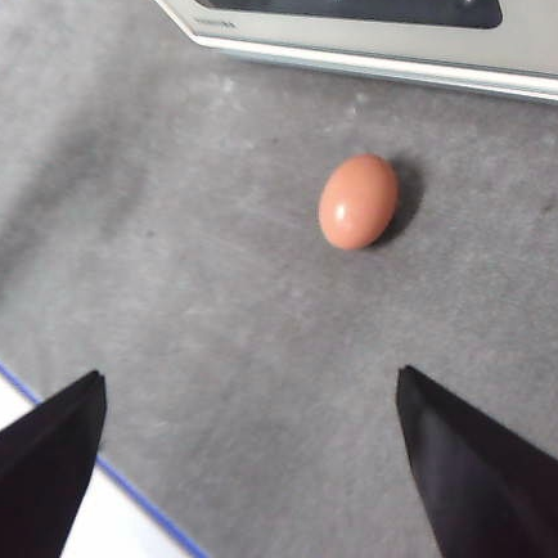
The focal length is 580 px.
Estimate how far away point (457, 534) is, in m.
0.095
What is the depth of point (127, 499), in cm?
37.7
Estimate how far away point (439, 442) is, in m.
0.099
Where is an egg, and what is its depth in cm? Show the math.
Location: (359, 198)
Edge pixels: (342, 248), (374, 154)
Size in pixels = sqrt((374 - 342)^2 + (248 - 154)^2) = 99 px
Physical size: about 5.9 cm
Depth = focal length * physical size / size in pixels = 580 * 5.9 / 99 = 34.6 cm
